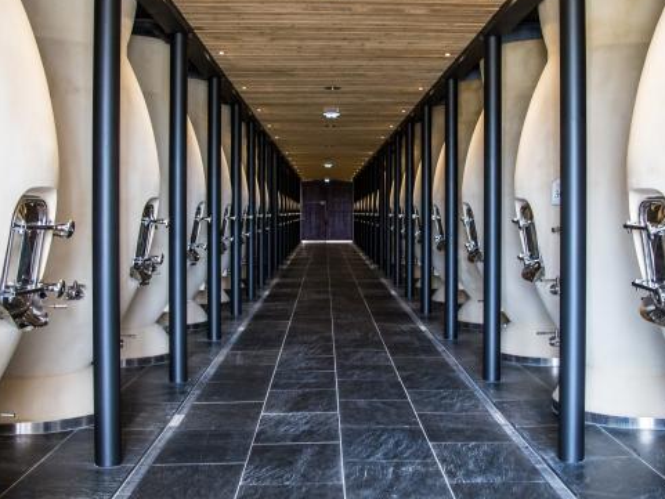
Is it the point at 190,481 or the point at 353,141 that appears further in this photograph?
the point at 353,141

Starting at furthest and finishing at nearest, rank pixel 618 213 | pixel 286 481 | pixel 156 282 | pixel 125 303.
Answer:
1. pixel 156 282
2. pixel 125 303
3. pixel 618 213
4. pixel 286 481

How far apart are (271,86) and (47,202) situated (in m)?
5.94

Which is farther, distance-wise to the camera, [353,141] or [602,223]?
[353,141]

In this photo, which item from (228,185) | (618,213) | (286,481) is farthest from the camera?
(228,185)

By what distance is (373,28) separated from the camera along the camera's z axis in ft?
20.4

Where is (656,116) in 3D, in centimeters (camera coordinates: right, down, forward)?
(133, -55, 310)

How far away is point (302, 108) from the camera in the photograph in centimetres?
1093

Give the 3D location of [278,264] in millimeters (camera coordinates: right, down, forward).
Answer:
(-1213, 331, 17697)

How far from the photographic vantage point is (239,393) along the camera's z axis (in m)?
5.50

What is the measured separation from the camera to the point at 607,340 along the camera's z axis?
15.1 feet

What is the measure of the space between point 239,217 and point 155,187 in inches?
194

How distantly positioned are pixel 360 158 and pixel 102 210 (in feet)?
54.3

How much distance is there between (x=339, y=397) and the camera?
5350 millimetres

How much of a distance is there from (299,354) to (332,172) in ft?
66.9

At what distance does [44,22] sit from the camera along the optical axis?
4.41m

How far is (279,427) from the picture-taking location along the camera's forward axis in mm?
4604

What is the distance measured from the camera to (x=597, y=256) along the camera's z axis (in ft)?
14.8

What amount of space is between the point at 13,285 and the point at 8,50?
909mm

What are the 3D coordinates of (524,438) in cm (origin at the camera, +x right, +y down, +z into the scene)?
(107, 105, 432)

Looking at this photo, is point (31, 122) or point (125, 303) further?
point (125, 303)

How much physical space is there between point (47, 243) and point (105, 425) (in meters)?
1.06

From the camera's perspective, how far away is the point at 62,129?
176 inches
